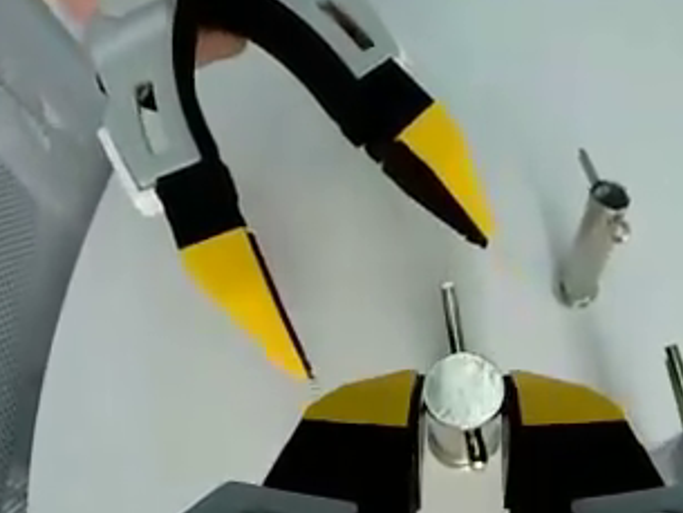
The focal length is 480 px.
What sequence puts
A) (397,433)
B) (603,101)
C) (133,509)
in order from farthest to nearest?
(603,101) → (133,509) → (397,433)

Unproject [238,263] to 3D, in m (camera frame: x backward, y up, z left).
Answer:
(-0.129, -0.003, 0.028)

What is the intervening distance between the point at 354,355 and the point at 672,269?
5.58 inches

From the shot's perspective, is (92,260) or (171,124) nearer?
(171,124)

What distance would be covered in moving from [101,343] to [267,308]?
13.4 centimetres

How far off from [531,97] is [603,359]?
16.1 cm

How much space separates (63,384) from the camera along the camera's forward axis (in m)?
0.203

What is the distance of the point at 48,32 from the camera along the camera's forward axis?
0.255 meters

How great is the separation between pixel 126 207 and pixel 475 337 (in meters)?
0.205

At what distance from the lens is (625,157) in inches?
8.27

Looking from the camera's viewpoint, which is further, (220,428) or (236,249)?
(220,428)

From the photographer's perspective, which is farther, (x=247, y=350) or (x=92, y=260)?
(x=92, y=260)

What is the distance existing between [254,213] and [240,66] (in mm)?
145

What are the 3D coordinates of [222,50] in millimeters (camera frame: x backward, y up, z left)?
(-181, 82, 53)

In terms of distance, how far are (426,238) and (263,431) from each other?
110mm

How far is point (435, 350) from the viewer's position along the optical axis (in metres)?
0.182

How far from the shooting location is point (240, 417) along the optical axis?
182 mm

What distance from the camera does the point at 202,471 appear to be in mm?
172

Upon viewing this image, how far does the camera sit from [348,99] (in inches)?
5.82

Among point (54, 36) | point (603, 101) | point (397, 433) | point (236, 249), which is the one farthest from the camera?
point (54, 36)

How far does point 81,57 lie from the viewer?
28.0 cm

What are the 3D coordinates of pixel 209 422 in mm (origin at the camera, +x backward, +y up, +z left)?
(-183, -69, 56)

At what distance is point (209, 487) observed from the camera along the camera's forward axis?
16.8 centimetres
